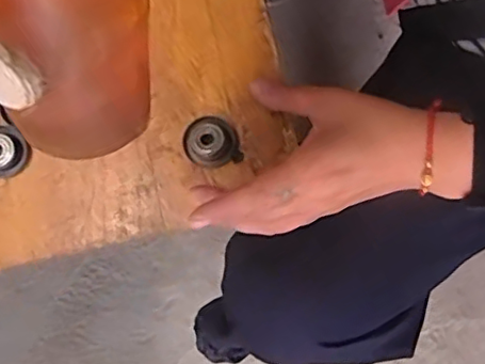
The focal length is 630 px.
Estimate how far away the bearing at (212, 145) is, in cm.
40.1
